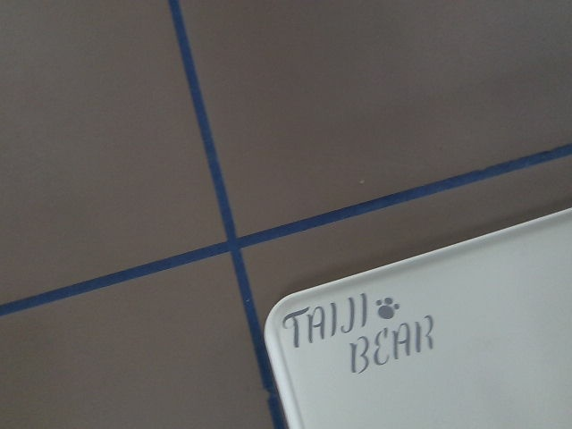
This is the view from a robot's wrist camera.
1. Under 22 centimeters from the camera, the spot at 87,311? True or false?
False.
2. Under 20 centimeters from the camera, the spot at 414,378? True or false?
False.
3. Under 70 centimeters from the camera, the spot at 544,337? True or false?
True.
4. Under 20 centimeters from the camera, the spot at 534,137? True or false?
False.
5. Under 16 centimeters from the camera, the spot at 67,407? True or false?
False.
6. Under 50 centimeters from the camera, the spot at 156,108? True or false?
True.
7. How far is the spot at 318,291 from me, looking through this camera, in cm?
37.4 centimeters.
